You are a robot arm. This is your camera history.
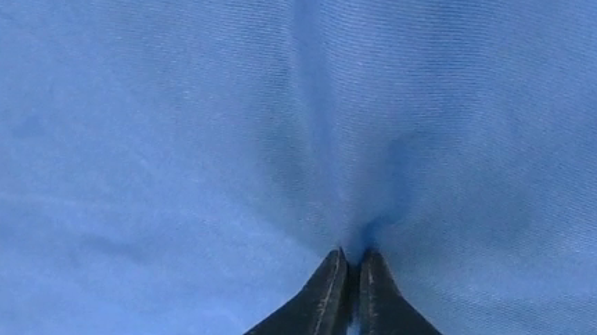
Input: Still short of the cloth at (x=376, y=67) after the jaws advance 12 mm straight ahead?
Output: yep
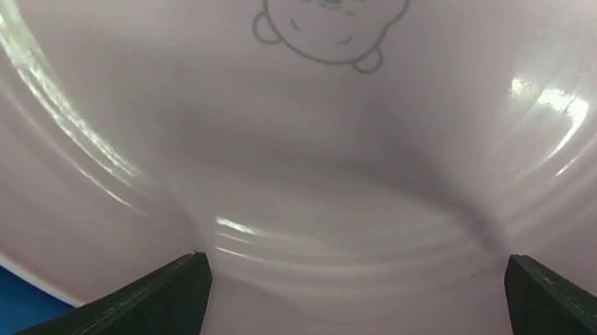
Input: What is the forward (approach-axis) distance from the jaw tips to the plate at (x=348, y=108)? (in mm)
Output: 24
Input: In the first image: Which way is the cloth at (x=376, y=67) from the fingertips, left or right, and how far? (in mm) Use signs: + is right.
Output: +6
